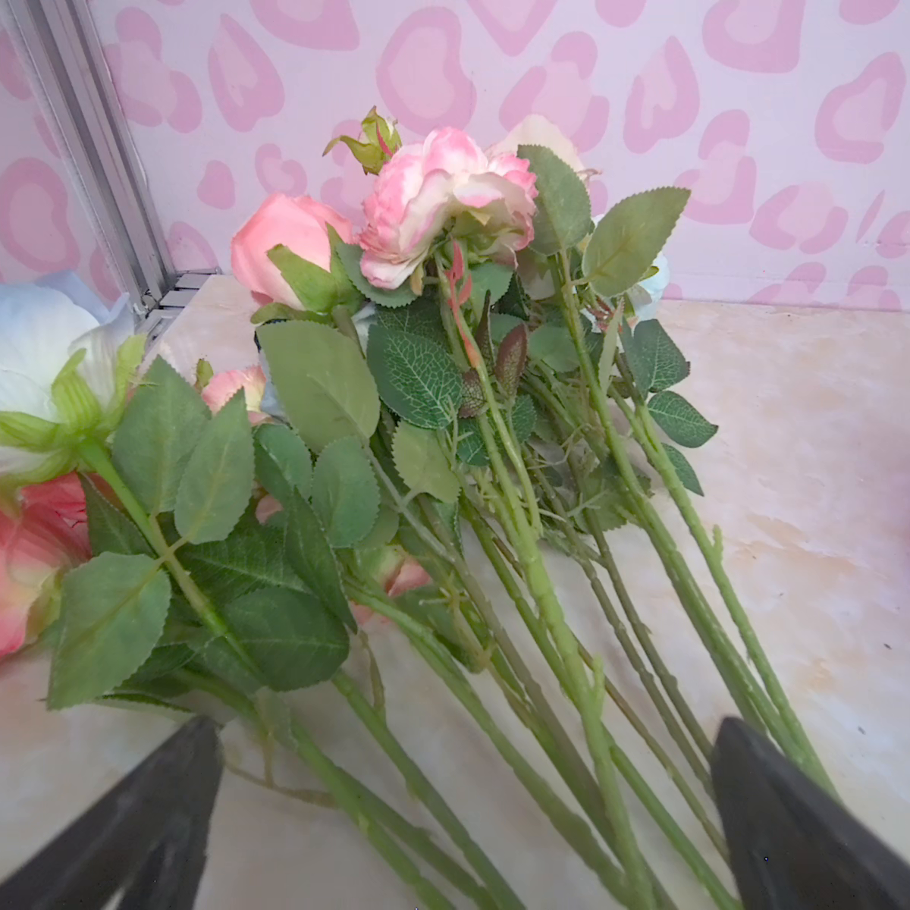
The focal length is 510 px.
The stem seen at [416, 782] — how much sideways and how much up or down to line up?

left 1.5 centimeters, down 7.2 centimeters

